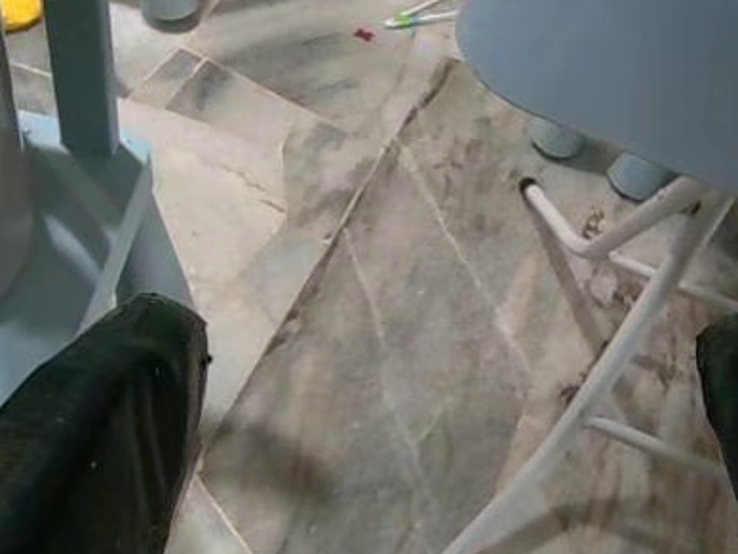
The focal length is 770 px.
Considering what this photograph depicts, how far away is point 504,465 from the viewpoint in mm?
881

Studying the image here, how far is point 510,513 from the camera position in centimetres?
85.1

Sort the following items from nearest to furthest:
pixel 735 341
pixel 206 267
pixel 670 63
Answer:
1. pixel 735 341
2. pixel 670 63
3. pixel 206 267

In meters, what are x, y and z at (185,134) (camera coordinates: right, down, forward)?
(-0.251, -0.195, 1.071)

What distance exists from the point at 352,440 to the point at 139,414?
80.8 cm

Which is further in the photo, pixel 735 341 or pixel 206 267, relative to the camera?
pixel 206 267

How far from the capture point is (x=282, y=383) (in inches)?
35.05

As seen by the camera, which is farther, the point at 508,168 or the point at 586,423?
the point at 508,168

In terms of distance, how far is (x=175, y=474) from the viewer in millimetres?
92

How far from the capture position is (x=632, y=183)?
112.7cm

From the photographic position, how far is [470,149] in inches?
45.45

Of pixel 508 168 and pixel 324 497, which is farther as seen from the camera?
pixel 508 168

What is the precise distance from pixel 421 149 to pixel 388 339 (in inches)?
12.93

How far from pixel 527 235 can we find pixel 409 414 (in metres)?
0.333

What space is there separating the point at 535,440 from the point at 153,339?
86.9 cm

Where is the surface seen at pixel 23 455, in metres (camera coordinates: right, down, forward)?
(-0.028, 0.014, 0.063)

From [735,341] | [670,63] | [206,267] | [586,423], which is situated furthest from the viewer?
[206,267]

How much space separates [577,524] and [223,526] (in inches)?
15.25

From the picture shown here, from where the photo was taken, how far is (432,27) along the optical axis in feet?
4.276

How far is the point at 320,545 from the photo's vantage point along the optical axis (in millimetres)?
802

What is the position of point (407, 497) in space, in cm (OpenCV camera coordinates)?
(4.3, 24.1, 84.3)

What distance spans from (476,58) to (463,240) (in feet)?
2.903

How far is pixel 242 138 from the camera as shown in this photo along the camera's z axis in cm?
108.5
